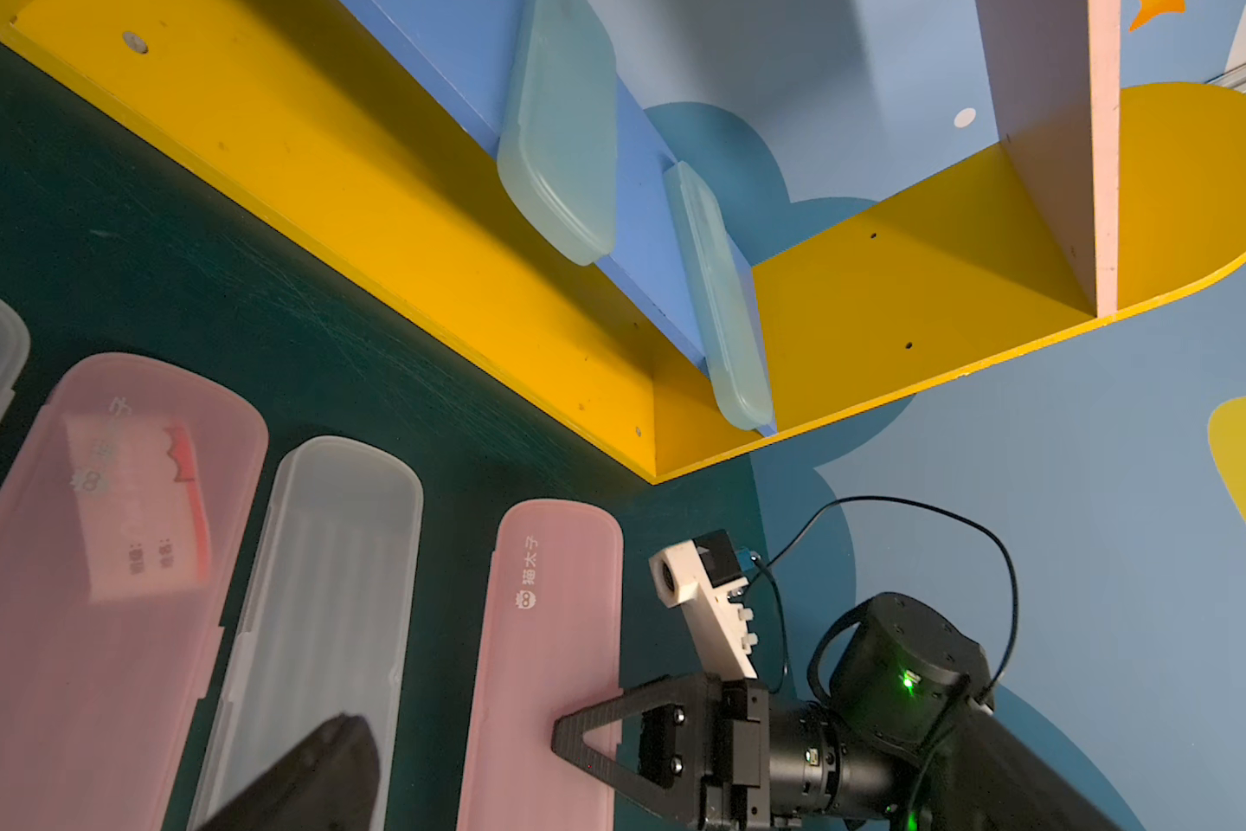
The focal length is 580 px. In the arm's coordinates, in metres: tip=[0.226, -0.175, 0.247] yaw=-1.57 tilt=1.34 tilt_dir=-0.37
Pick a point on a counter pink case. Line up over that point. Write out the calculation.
Counter pink case: at (533, 817)
Spot straight below the gripper: (94, 804)
Error right in the image ≈ 0.160 m
Error up in the image ≈ 0.004 m
Image right, in the arm's axes = (cos(yaw), sin(yaw)) = (cos(-1.57), sin(-1.57)) = (0.001, -1.000)
Image up, in the arm's axes = (-sin(yaw), cos(yaw)) = (1.000, 0.001)
Move = error right * image right + error up * image up = 0.160 * (0.001, -1.000) + 0.004 * (1.000, 0.001) = (0.004, -0.160) m
Goal = tip + move = (0.226, -0.175) + (0.004, -0.160) = (0.230, -0.335) m
Distance to move = sqrt(0.004^2 + (-0.160)^2) = 0.160 m
Lined up already (within 0.02 m)? 0.160 >= 0.02, so no
